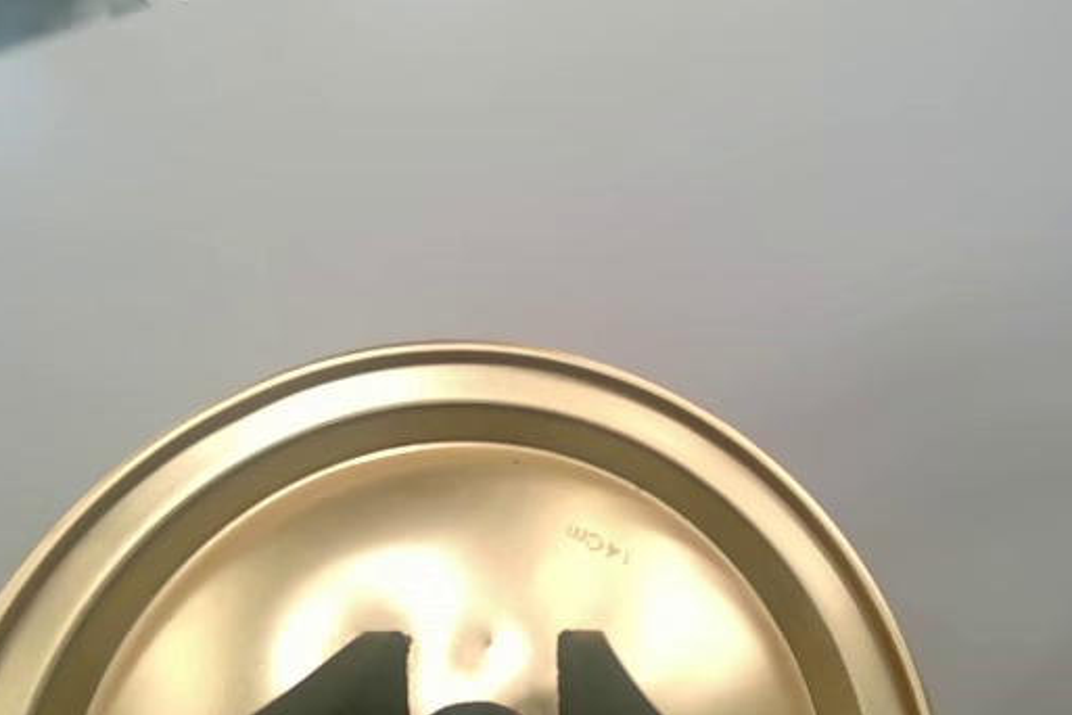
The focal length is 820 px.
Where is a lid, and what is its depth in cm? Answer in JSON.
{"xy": [479, 500], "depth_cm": 15.4}
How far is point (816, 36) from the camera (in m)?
0.37
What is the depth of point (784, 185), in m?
0.39
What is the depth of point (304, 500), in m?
0.15
